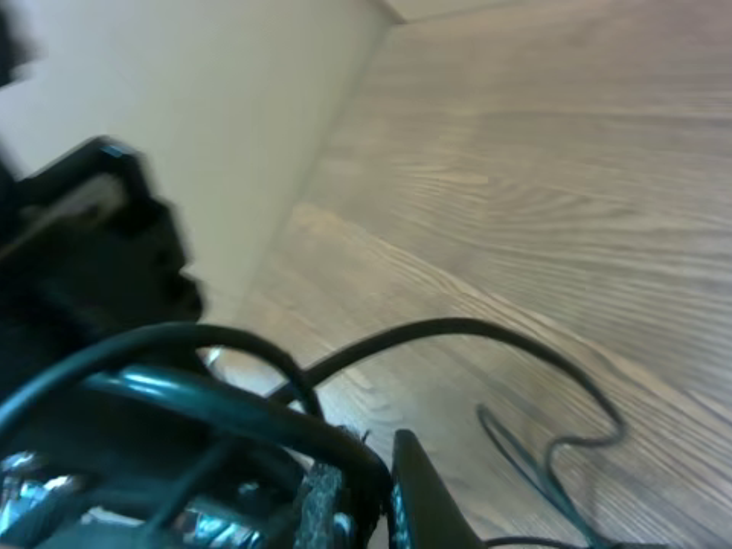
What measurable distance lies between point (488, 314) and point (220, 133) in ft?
2.002

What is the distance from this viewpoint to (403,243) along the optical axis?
0.659 m

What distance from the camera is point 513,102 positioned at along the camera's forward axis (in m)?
0.597

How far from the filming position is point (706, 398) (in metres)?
0.327

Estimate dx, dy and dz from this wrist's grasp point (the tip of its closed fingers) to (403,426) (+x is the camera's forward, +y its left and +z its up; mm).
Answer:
(440, -37, -130)

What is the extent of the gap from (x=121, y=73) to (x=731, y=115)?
0.813 metres

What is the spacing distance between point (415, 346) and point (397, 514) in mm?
508

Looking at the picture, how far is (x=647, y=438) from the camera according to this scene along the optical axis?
346mm

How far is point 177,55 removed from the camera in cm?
81.4

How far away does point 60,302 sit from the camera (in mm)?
110

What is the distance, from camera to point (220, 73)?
33.45 inches

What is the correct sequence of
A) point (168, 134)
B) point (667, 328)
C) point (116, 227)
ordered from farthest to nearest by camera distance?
1. point (168, 134)
2. point (667, 328)
3. point (116, 227)

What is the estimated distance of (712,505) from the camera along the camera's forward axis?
0.303 meters

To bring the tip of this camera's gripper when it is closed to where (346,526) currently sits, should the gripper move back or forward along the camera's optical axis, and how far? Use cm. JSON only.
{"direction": "back", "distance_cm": 3.4}

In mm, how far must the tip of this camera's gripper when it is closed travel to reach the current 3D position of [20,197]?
102

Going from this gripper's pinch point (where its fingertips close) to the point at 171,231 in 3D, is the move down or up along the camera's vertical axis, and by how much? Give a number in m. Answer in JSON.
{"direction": "up", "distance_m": 0.048}

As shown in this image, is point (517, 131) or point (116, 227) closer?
point (116, 227)

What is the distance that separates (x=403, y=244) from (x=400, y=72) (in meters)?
0.368

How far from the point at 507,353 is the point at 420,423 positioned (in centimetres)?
12.3

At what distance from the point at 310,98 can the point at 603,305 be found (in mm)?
702

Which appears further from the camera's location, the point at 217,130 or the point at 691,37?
the point at 217,130

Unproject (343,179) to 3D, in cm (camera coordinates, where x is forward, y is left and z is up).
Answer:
(86.0, 3.7, 16.5)

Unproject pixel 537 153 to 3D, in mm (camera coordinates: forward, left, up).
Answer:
(533, -188, 133)

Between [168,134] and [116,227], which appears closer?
[116,227]

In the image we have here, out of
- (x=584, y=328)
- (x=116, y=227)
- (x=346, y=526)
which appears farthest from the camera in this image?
(x=584, y=328)

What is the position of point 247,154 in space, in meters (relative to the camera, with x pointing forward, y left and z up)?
(0.911, 0.215, 0.218)

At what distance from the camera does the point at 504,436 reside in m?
0.436
